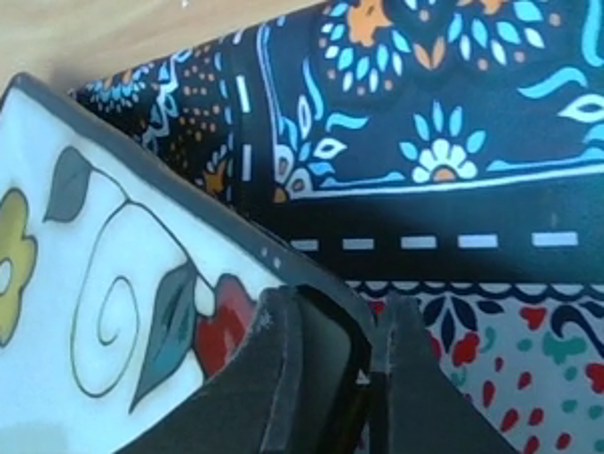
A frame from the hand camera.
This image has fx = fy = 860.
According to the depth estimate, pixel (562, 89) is 13.0 centimeters from the camera.
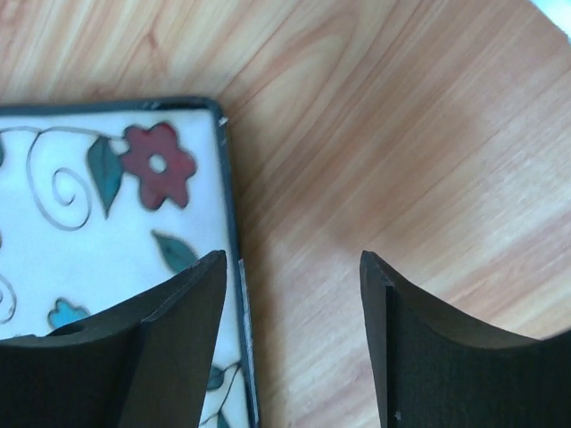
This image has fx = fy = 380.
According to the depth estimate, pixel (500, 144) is 13.3 centimeters from the camera.
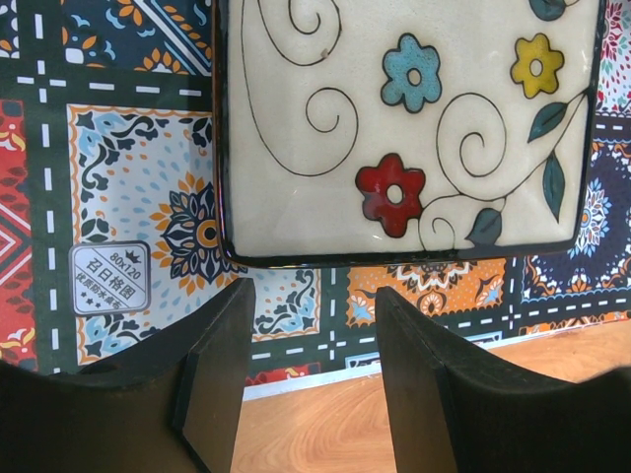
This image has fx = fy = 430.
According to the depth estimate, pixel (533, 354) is 27.4 centimeters from the camera.
